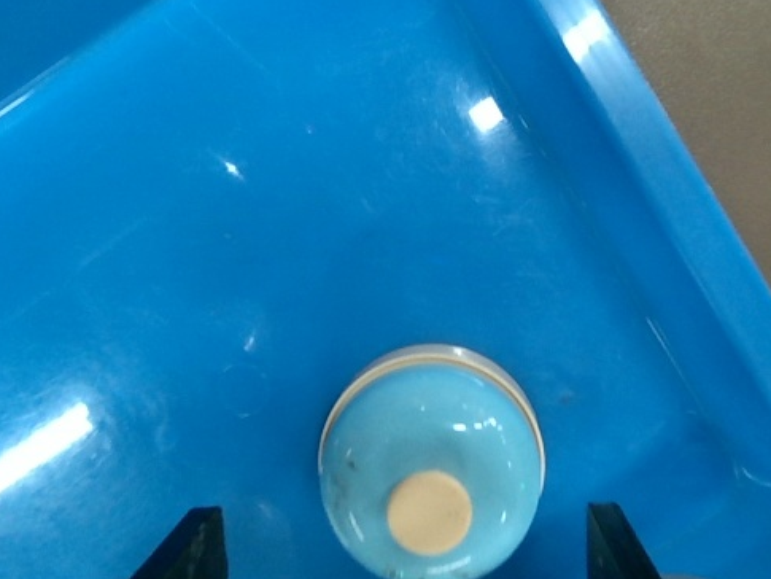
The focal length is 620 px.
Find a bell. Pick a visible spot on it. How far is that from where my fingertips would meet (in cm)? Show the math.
Where the fingertips would meet: pixel (405, 516), depth ~ 16.4 cm
Bell: pixel (431, 466), depth ~ 14.8 cm
Ahead = object depth - fingertip depth = 14.8 - 16.4 = -1.6 cm
Right of the fingertips ~ 0.7 cm
Down from the fingertips ~ -1.8 cm
Total distance = sqrt(ahead**2 + right**2 + down**2) = sqrt((-1.6)**2 + 0.7**2 + (-1.8)**2) = 2.5 cm
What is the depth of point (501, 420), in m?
0.157
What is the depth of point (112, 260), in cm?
18.2
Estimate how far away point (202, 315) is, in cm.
18.4
